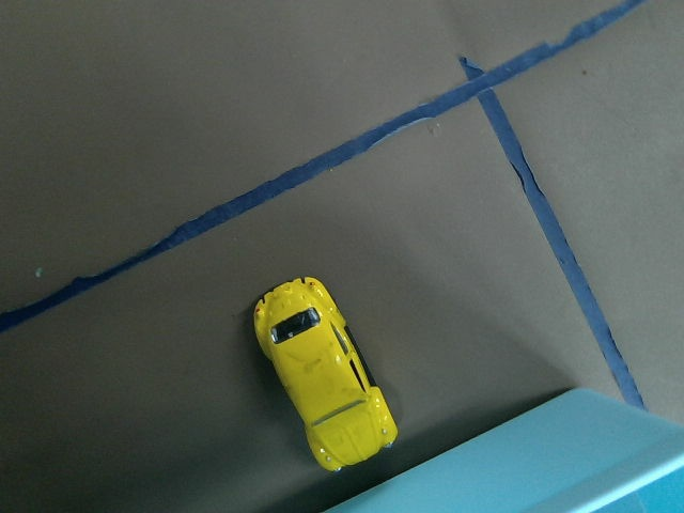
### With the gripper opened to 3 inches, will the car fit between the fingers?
yep

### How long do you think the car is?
4.0 inches

